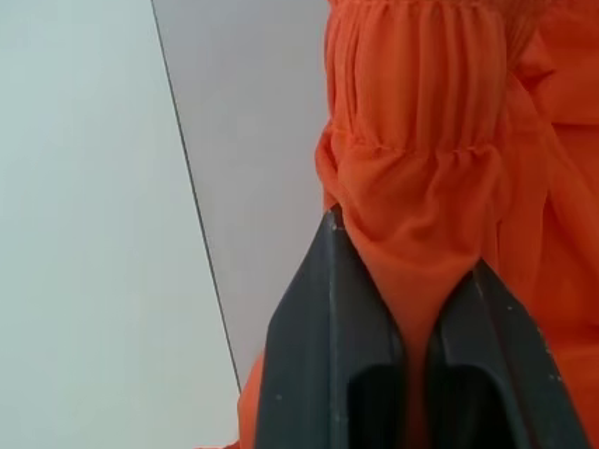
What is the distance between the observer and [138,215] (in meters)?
0.358

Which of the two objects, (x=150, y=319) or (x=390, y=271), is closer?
(x=390, y=271)

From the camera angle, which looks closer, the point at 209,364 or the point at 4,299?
the point at 209,364

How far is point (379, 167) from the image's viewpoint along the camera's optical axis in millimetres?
70

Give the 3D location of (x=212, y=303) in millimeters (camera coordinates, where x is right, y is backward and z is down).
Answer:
(-49, -321, 45)

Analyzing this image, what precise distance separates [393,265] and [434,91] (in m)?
0.022

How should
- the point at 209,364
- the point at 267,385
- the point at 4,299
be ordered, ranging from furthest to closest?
the point at 4,299, the point at 209,364, the point at 267,385

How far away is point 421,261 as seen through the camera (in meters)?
0.068

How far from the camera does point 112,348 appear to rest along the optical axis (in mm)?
354

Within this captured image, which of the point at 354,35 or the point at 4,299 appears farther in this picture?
the point at 4,299

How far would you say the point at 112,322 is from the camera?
357mm

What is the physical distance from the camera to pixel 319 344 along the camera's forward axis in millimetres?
63

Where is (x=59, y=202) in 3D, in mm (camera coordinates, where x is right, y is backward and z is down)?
(-168, -395, -16)

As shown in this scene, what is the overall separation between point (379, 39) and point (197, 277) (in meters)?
0.274

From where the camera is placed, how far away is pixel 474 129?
0.070 m

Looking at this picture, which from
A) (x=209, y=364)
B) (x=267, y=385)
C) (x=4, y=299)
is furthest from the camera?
(x=4, y=299)

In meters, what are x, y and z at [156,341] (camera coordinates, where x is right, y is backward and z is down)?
(-0.084, -0.338, 0.069)

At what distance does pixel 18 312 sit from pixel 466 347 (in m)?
0.405

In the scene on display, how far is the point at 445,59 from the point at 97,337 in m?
0.340

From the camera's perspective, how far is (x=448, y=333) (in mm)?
64

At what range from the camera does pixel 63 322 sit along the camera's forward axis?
0.378m

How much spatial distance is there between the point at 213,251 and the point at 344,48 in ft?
0.857
